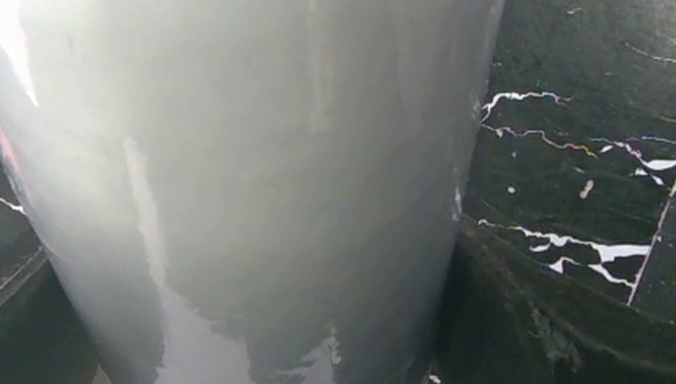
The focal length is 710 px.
Guess how far the surface at [603, 335] is from the lens. Use centimetres. Tell me briefly.
Looks like 8 centimeters.

how much behind the surface at [195, 201] is the surface at [379, 381]
Use centimetres. Tell me briefly.
4 centimeters farther.

what is distance of the surface at [214, 283] to the camera
Use centimetres. Tell me briefly.
Approximately 8 centimeters.

Camera-wise, the surface at [523, 30] or the surface at [294, 195], which is closer? Tell me briefly.
Going with the surface at [294, 195].

What depth would a depth sensor at the camera report for the surface at [291, 77]? Use centimetres. Tell me briefly.
I'd estimate 6 centimeters.

Tell me how far it is between the surface at [291, 77] and the surface at [523, 30]. Use centimetres. Tell me briefly.
Somewhere around 21 centimeters.

